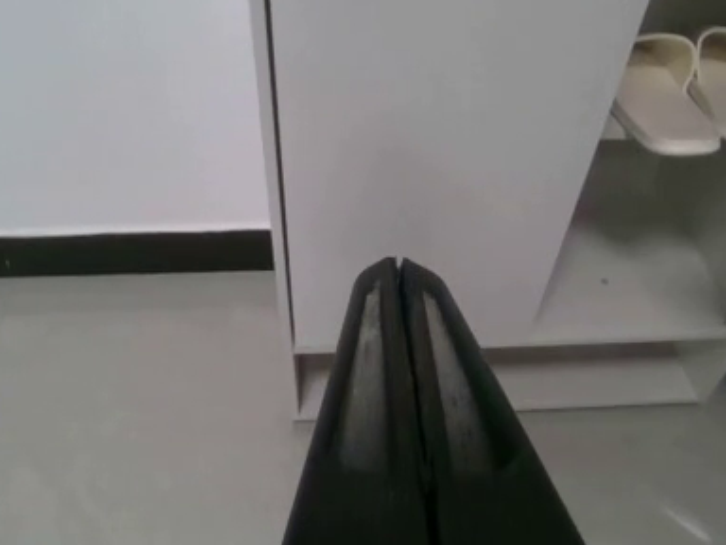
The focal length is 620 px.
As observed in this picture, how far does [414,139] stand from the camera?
377 millimetres

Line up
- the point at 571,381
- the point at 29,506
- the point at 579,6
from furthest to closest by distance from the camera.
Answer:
the point at 571,381, the point at 29,506, the point at 579,6

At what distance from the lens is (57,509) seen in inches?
20.75

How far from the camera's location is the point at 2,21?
517 millimetres

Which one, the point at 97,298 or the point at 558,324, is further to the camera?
the point at 97,298

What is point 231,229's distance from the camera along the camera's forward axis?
0.668 m

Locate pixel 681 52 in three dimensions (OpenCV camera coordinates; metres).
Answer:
(0.237, -0.165, 0.474)

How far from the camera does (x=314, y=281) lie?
1.486 feet

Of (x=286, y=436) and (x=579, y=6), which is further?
(x=286, y=436)

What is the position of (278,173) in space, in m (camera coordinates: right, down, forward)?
(-0.054, -0.062, 0.384)

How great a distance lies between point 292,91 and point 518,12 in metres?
0.127

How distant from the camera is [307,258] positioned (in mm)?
436

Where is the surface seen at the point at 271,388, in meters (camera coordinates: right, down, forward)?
(-0.096, 0.118, 0.619)

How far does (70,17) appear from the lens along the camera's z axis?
1.701 feet

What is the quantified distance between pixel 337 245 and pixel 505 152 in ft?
0.417

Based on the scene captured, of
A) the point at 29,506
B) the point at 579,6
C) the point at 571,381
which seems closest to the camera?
the point at 579,6

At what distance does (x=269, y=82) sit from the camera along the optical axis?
1.115 feet

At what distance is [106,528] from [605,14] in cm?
53.7

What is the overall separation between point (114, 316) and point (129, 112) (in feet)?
0.736

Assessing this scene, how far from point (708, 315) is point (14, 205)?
68.7 cm

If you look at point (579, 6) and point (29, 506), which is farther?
point (29, 506)

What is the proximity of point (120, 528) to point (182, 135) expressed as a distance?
14.42 inches

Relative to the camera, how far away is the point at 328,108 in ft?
1.173
